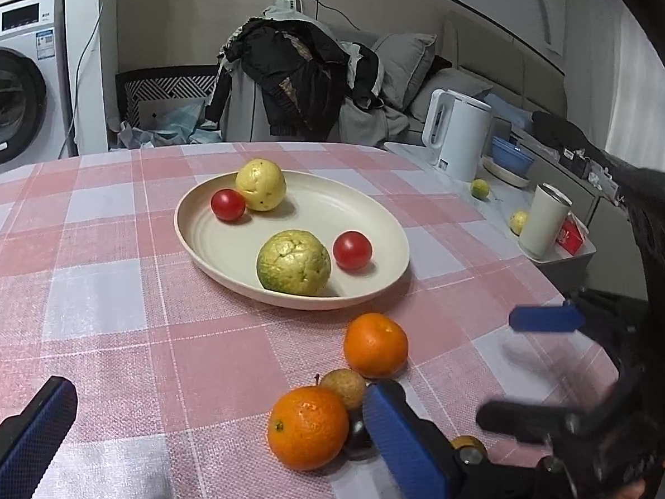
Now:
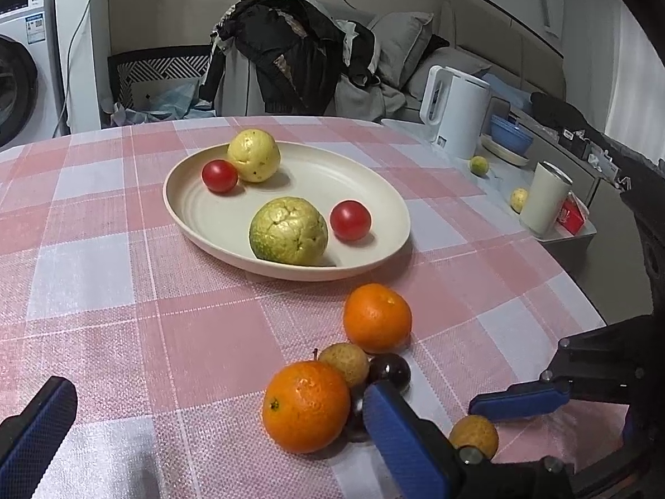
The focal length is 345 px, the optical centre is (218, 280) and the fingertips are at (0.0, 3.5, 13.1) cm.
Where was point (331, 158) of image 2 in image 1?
[334, 187]
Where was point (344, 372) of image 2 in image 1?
[344, 397]
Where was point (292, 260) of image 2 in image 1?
[297, 290]
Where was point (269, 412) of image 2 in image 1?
[274, 433]
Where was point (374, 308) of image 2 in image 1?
[373, 336]
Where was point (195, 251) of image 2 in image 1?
[204, 278]
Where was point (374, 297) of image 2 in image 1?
[373, 326]
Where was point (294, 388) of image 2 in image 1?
[298, 411]
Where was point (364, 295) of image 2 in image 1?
[364, 323]
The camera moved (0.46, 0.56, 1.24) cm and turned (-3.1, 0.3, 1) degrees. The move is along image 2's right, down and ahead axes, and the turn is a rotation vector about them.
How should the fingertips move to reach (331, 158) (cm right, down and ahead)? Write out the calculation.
Match in image 1: (334, 187)
Lens distortion: too large to triangulate
Depth ≈ 31.3 cm
Right of the camera ≈ 11.2 cm
Down from the camera ≈ -12.0 cm
Offset = (right, down, depth) − fingertips = (11.2, -12.0, 31.3) − (0.0, 3.5, 13.1) = (11.2, -15.5, 18.2) cm
Between the fingers? no
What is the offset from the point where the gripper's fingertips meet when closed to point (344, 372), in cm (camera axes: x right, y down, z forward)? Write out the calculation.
Match in image 1: (344, 397)
Lens distortion: too large to triangulate
Depth ≈ 14.8 cm
Right of the camera ≈ 5.8 cm
Down from the camera ≈ 4.3 cm
Offset = (right, down, depth) − fingertips = (5.8, 4.3, 14.8) − (0.0, 3.5, 13.1) = (5.8, 0.8, 1.7) cm
Between the fingers? no
